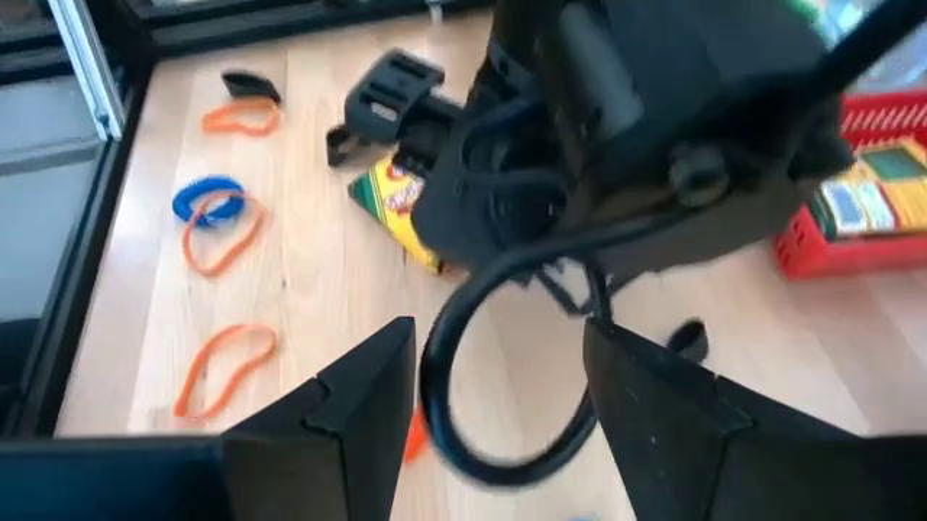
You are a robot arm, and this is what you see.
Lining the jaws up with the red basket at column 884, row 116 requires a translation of 27.7 cm right and 3.5 cm up.
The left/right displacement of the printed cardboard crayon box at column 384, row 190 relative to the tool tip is 6.8 cm left.
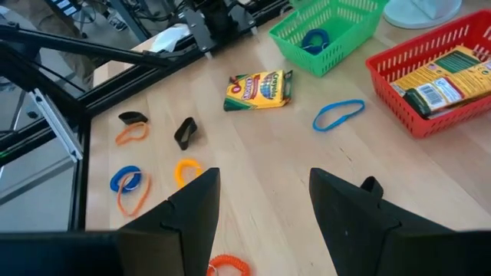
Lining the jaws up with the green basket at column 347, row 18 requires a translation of 16.9 cm right and 9.9 cm up.
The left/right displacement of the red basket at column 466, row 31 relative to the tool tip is 26.9 cm right.
